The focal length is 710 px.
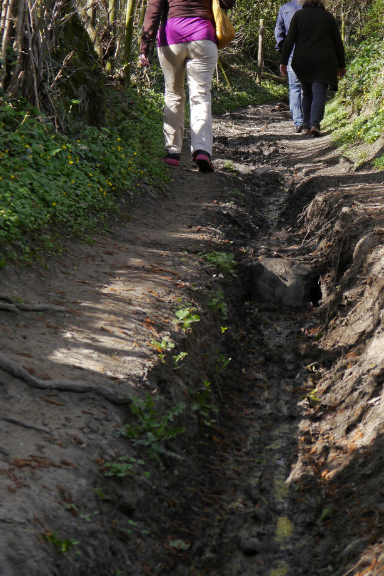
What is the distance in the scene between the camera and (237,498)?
4247 millimetres

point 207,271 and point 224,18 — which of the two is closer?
point 207,271

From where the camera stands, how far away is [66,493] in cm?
340

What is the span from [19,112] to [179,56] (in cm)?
197

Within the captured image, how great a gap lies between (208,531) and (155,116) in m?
8.83

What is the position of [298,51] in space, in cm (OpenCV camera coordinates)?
(173, -383, 1149)

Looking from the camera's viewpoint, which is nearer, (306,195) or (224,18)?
(224,18)

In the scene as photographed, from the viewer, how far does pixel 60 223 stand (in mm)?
6296

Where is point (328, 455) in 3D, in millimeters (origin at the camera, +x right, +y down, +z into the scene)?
(871, 1068, 4525)

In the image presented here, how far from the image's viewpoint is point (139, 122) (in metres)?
10.5

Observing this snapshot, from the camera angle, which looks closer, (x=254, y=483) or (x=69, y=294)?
(x=254, y=483)

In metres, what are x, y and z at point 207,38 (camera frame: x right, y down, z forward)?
(0.18, -2.74, 7.81)

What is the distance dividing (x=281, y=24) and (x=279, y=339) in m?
8.14

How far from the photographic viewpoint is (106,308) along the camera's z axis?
5.27 m

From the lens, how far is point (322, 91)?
1213 centimetres

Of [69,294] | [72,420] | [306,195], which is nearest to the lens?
[72,420]

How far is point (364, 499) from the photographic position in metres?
3.83

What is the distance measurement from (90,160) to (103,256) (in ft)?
6.14

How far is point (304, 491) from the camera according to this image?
4.25 metres

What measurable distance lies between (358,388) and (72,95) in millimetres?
5183

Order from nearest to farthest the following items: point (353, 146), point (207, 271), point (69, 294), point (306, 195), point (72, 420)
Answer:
point (72, 420)
point (69, 294)
point (207, 271)
point (306, 195)
point (353, 146)

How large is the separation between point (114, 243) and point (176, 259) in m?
0.63

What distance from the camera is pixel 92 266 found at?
603 centimetres
